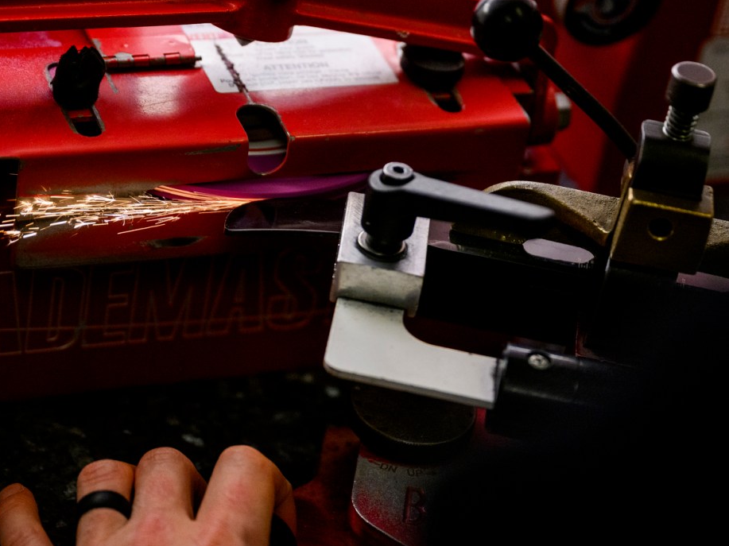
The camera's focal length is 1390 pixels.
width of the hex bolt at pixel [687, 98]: 0.017 meters
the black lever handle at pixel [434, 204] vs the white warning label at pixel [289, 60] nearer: the black lever handle
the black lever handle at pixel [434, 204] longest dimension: 0.071 meters
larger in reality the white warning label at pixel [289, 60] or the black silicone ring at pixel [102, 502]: the white warning label
